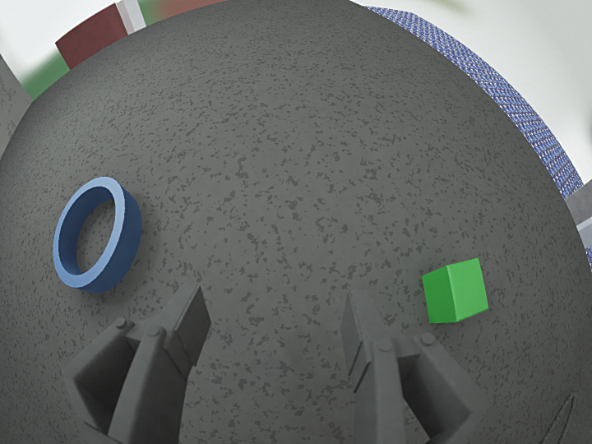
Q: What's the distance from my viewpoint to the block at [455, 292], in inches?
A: about 4.1 inches
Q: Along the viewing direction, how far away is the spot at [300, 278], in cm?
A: about 14.2 centimetres
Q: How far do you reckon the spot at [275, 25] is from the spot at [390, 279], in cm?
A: about 43.4 centimetres
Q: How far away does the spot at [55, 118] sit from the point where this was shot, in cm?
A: about 24.1 centimetres
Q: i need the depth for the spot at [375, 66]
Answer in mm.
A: about 247 millimetres
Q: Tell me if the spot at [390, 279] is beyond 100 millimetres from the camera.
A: yes
